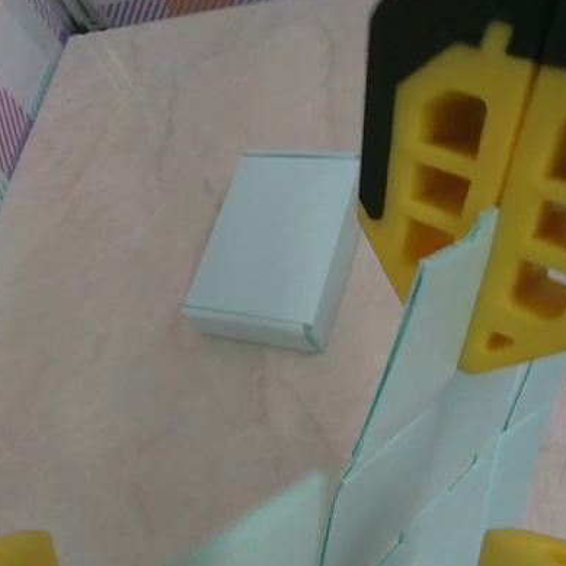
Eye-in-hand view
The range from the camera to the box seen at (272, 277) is 41.6 cm.
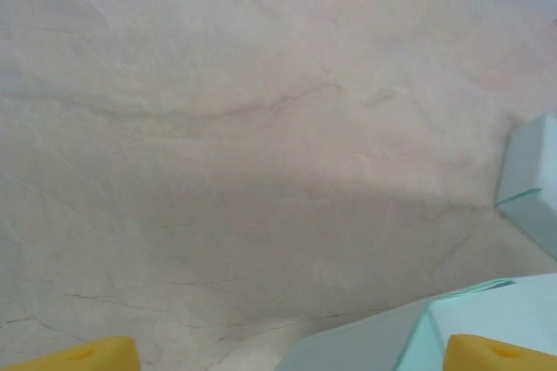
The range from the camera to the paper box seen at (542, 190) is 30.7 cm.
